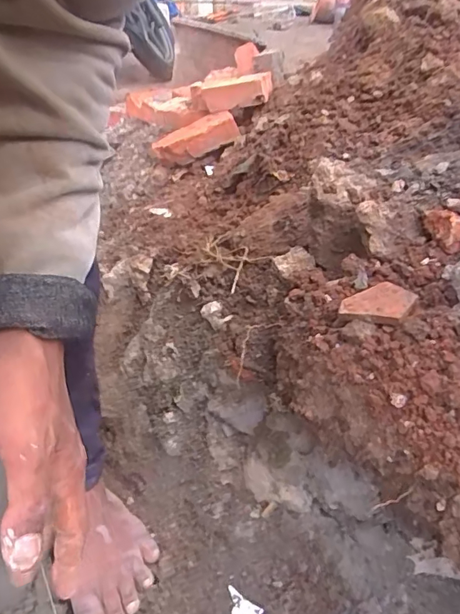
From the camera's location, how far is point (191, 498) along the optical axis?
1.686ft

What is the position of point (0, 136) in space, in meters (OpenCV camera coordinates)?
(-0.138, -0.102, 0.277)

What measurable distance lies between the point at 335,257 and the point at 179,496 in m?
0.31

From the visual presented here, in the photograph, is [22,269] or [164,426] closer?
[22,269]

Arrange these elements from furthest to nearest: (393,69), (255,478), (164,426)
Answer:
(393,69), (164,426), (255,478)

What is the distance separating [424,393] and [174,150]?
2.152 ft

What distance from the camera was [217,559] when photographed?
0.48m

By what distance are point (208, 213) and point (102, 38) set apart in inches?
15.93

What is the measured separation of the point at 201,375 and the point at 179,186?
1.458ft

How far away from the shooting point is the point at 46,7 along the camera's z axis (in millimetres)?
259

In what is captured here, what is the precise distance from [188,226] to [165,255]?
5.6 cm

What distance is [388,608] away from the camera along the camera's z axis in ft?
1.23

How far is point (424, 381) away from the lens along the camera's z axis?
302 millimetres

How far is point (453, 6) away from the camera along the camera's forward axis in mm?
738

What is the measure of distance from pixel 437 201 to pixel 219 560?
1.343ft

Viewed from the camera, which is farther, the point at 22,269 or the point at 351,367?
the point at 351,367

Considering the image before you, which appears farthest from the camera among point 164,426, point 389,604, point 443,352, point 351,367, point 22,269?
point 164,426

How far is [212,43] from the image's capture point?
1.09 meters

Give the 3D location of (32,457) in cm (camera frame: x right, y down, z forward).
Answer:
(-10.4, 8.0, 24.3)

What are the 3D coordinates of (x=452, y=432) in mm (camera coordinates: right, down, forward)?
(133, 76, 277)

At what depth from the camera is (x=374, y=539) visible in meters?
0.41

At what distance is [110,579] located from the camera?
0.48m
